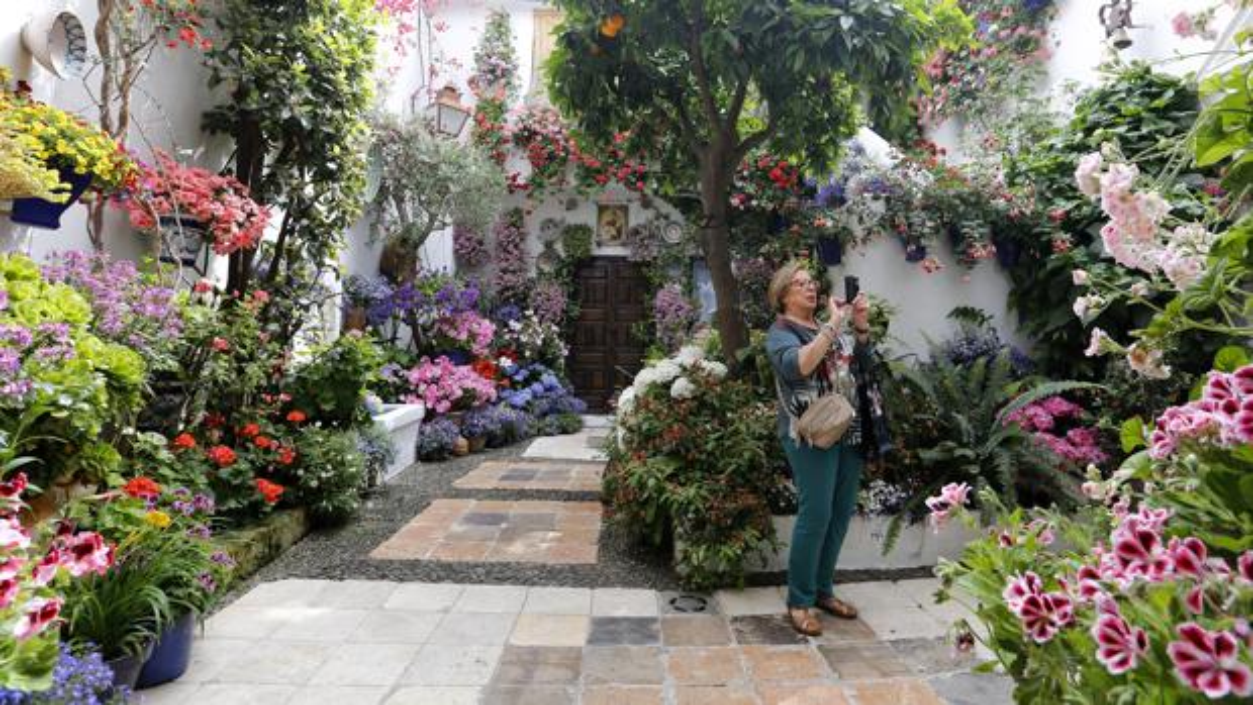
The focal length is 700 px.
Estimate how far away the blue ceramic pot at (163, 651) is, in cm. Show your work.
Opposite edges: (189, 612), (152, 687)
Actual size ≈ 28.1 cm
Apparent size = √((189 − 152)² + (687 − 612)²) = 84 px
Distance = focal length × actual size / apparent size = 700 × 28.1 / 84 = 234.2 cm
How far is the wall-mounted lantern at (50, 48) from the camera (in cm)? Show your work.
Opposite edges: (61, 10), (61, 78)
Actual size ≈ 29.6 cm
Apparent size = 78 − 10 = 68 px
Distance = focal length × actual size / apparent size = 700 × 29.6 / 68 = 304.7 cm
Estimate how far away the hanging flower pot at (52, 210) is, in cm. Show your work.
Opposite edges: (16, 223), (91, 174)
Actual size ≈ 34.2 cm
Apparent size = √((91 − 16)² + (223 − 174)²) = 90 px
Distance = focal length × actual size / apparent size = 700 × 34.2 / 90 = 266.0 cm
